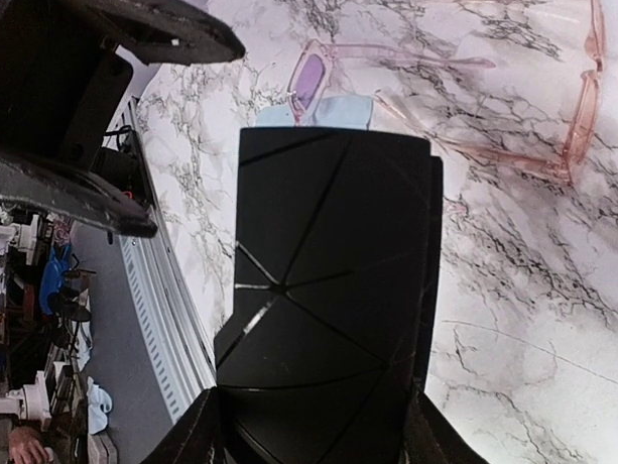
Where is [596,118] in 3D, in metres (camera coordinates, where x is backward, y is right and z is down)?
(-0.157, 0.178, -0.069)

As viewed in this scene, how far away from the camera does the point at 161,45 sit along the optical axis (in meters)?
0.105

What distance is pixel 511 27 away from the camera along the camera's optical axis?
0.196 meters

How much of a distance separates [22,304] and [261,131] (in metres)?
3.479

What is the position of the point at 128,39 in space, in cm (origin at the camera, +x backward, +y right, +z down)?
(-10.5, -6.8, -7.2)

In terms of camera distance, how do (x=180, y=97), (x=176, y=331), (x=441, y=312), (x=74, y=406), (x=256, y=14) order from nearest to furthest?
(x=441, y=312) < (x=176, y=331) < (x=256, y=14) < (x=180, y=97) < (x=74, y=406)

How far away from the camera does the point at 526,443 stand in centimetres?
15.2

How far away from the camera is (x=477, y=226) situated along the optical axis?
19.9 centimetres

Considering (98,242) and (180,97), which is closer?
(180,97)

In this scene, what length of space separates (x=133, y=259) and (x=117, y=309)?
93 millimetres

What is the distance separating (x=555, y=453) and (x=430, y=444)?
162 millimetres

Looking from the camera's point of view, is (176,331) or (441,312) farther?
(176,331)

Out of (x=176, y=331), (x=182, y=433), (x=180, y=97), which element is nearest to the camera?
(x=182, y=433)

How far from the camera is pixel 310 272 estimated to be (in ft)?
0.246

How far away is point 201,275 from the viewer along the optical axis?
355 mm

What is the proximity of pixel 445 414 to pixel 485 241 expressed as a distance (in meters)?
0.110

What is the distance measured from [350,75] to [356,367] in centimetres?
26.5

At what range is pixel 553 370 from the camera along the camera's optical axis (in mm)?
153

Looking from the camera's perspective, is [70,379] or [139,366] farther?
[70,379]

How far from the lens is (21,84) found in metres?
0.084

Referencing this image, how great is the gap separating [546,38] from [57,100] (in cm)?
28.8

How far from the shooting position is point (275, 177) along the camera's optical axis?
7.5 cm

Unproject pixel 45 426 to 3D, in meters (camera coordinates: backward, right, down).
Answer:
(-0.692, -0.753, 0.562)
